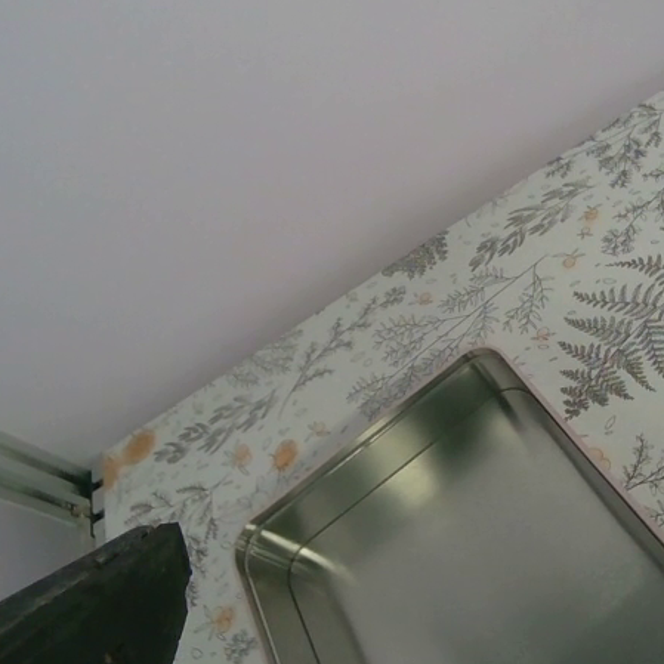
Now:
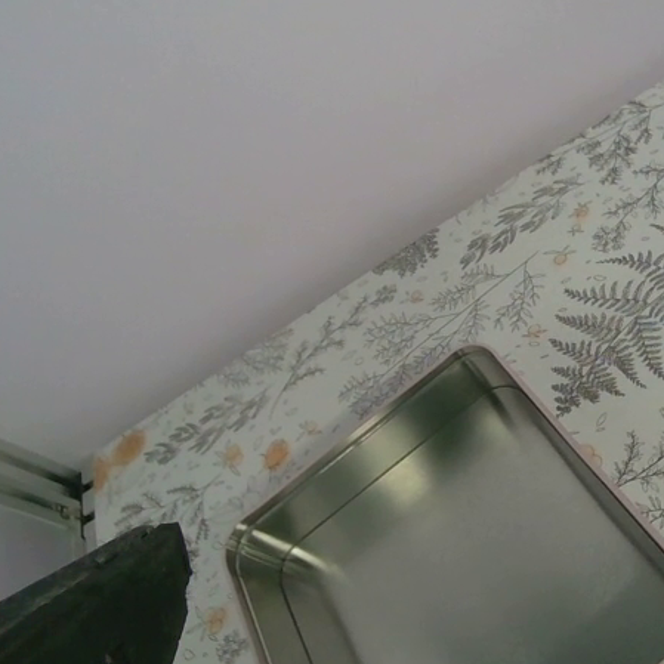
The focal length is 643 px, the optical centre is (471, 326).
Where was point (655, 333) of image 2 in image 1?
out of view
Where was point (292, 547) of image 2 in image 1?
[300, 548]
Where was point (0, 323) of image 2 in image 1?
[13, 322]
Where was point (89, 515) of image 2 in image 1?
[99, 513]
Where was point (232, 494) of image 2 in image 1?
[241, 494]
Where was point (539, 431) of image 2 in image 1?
[547, 433]
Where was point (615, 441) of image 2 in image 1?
[624, 444]
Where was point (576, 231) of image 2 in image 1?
[585, 234]
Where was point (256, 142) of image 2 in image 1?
[267, 144]
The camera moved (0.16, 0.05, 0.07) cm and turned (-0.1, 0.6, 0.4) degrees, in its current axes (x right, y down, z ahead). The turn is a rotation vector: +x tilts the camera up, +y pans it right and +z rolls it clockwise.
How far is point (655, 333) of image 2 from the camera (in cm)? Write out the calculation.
In image 1: out of view, so can't triangulate
Depth ~ 37.3 cm
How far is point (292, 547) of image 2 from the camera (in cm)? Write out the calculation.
In image 1: (300, 548)
Lens distortion: small
Corrected for the turn = (300, 548) rotated by (0.1, -0.6, -0.4) degrees = (294, 549)
Shift in x = 294 - 292 = 2 px, too small to triangulate
Depth ~ 37.8 cm
